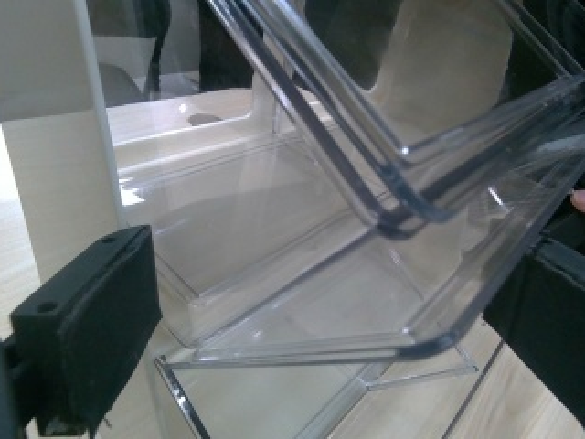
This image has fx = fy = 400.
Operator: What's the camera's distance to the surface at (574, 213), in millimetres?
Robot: 347 mm.
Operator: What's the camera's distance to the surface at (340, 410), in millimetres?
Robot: 250 mm.
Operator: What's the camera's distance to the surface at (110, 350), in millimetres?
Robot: 73 mm.
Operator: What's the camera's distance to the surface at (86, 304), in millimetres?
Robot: 65 mm.
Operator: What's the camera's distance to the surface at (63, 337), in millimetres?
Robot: 59 mm.
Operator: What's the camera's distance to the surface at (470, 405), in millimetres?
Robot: 274 mm.
